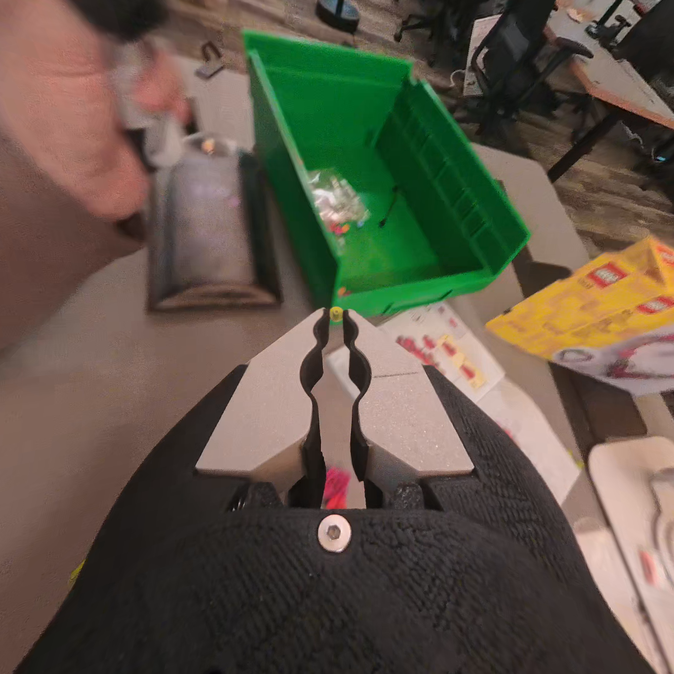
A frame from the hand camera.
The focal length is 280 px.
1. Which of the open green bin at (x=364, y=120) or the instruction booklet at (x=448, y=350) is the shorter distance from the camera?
the instruction booklet
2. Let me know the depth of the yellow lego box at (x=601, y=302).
26.1 cm
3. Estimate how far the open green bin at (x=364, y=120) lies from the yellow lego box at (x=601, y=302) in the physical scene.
36.6 cm
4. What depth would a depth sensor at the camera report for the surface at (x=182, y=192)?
28.6 cm
